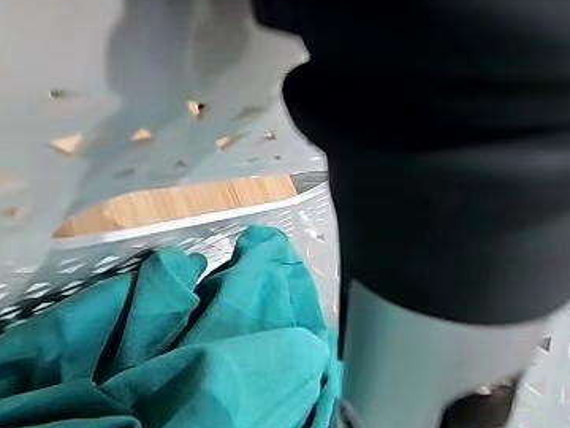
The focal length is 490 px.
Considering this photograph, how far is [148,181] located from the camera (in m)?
0.111

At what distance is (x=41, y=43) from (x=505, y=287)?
6.5cm

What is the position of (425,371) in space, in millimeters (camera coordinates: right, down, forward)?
(20, 23, 77)

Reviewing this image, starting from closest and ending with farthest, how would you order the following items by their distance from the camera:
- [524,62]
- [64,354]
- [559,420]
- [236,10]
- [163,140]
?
[524,62] < [236,10] < [163,140] < [64,354] < [559,420]

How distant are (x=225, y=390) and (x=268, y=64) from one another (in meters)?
0.088

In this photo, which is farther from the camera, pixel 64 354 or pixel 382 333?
pixel 64 354

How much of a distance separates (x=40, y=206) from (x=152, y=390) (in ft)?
0.232

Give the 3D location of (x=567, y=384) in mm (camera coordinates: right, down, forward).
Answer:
(109, 67, 212)

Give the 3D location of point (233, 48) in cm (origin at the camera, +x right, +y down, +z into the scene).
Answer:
(-0.8, -2.7, 8.0)

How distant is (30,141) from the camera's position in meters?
0.071

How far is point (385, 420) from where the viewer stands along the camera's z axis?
0.280 ft

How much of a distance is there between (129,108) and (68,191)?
0.026 meters

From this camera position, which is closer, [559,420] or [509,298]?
[509,298]

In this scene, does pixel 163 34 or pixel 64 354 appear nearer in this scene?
pixel 163 34

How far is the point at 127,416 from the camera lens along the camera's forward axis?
14.0 cm

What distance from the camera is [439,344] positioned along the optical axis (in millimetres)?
74

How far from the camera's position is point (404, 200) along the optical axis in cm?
6.4

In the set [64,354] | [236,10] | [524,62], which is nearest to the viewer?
[524,62]

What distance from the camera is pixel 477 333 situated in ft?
0.234

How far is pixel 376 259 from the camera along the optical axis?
0.073 m

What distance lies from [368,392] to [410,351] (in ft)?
0.046

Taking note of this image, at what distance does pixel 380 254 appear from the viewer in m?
0.071
